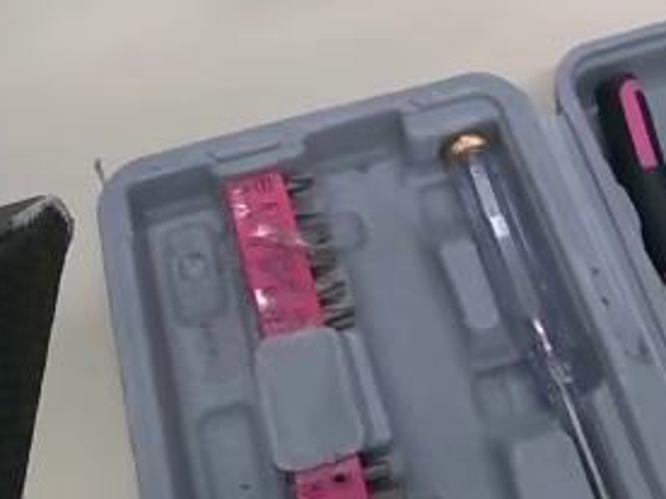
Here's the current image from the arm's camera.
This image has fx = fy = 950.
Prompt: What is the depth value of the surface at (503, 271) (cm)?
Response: about 24 cm

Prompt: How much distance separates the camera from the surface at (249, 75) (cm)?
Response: about 28 cm

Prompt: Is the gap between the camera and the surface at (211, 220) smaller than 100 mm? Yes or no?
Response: no

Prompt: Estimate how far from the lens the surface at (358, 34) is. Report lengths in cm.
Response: about 28 cm

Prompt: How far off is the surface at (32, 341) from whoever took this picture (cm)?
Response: about 9 cm

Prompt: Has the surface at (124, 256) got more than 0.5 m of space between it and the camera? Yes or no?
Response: no

